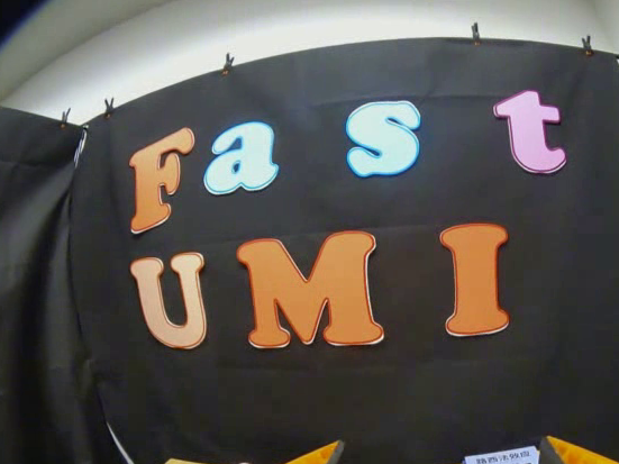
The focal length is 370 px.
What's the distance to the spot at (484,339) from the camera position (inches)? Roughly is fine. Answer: 31 inches from the camera.
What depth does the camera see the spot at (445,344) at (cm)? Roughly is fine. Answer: 80 centimetres from the camera.
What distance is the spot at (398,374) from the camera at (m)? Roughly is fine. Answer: 0.82 metres, roughly.
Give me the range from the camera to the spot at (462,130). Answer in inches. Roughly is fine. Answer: About 35 inches from the camera.
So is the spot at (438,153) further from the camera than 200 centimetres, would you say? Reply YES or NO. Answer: NO.
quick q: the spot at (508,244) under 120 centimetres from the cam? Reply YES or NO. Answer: YES.
